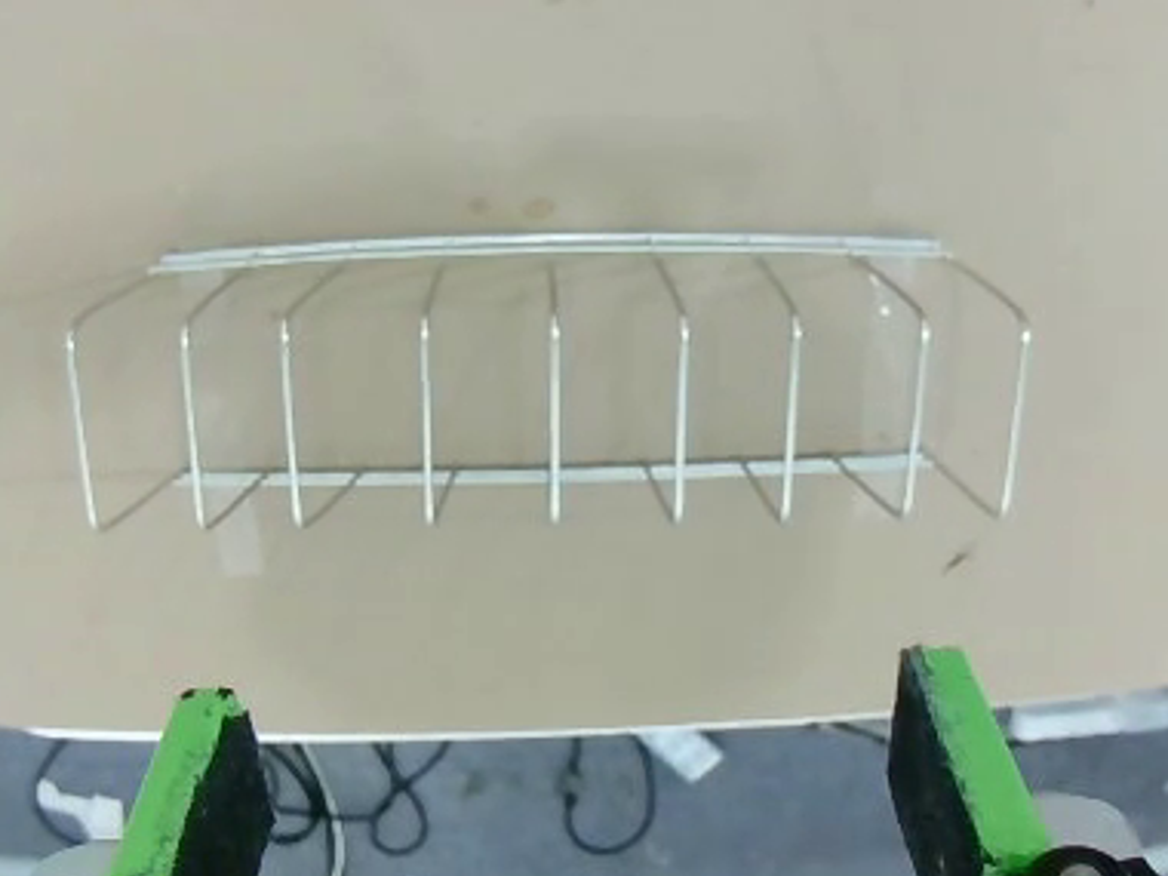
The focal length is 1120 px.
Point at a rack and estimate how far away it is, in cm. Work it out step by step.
Position in the image: (517, 361)
Edges: (547, 234), (550, 520)
Apparent span = sqrt((550 - 547)^2 + (520 - 234)^2) = 286 px
Actual span: about 11.1 cm
Distance from the camera = focal length * actual span / apparent span = 1120 * 11.1 / 286 = 43.5 cm
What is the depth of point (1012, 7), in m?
0.388
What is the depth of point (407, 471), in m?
0.432
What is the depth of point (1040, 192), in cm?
41.1
